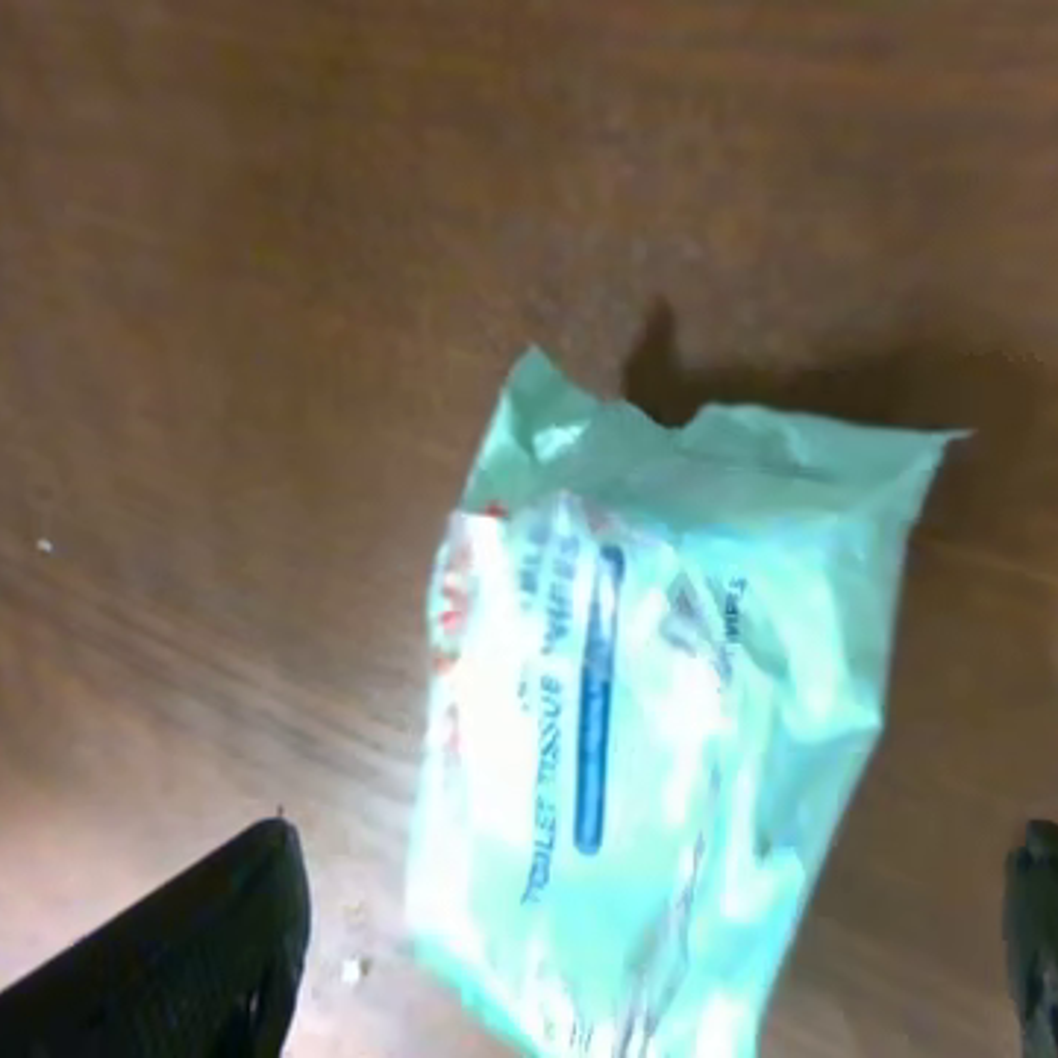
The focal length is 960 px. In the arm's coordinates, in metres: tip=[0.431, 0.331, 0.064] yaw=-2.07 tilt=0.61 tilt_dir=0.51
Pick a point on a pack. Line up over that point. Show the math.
Pack: at (665, 721)
Spot straight below the gripper: (793, 752)
Gap right in the image: about -0.018 m
Gap up in the image: about 0.003 m
Image right, in the arm's axes = (cos(yaw), sin(yaw)) = (cos(-2.07), sin(-2.07)) = (-0.479, -0.878)
Image up, in the arm's axes = (-sin(yaw), cos(yaw)) = (0.878, -0.479)
Move = gap right * image right + gap up * image up = -0.018 * (-0.479, -0.878) + 0.003 * (0.878, -0.479) = (0.011, 0.014) m
New position = tip + move = (0.431, 0.331) + (0.011, 0.014) = (0.442, 0.345) m
Length of the move = sqrt(0.011^2 + 0.014^2) = 0.018 m
Lined up to begin with (within 0.02 m)? 0.018 < 0.02, so yes
